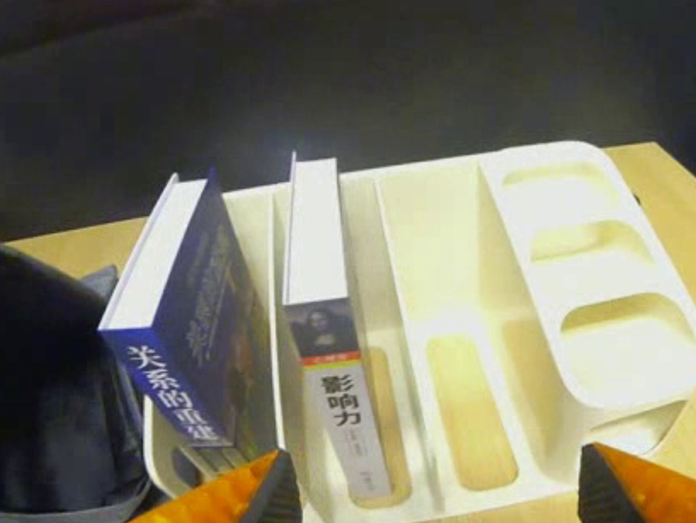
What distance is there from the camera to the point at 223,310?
0.339 m

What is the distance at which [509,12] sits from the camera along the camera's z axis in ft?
1.851

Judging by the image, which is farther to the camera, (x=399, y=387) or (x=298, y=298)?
(x=399, y=387)

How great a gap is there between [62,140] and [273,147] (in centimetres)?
29.9

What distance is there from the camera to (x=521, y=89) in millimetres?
644

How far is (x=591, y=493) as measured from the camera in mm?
125

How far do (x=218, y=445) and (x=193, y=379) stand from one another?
70 millimetres

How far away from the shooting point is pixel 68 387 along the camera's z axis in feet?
1.487

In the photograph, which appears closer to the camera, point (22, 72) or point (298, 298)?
point (298, 298)

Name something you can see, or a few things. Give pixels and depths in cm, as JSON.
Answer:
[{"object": "bookshelf", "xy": [593, 310], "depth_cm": 32.0}, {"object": "blue book", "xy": [196, 327], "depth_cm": 28.7}, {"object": "white-spined book", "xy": [329, 344], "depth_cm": 25.4}]

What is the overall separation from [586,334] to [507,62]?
447mm

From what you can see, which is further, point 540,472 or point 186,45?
point 186,45

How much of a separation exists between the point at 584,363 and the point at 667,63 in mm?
554

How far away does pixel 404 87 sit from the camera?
0.634 m

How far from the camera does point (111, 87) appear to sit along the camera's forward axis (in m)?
0.611

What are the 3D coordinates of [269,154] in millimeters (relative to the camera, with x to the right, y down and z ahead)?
(-103, -155, 689)

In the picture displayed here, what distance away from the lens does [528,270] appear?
0.341 m

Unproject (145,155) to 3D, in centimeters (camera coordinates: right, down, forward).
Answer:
(-27.5, -15.6, 68.7)
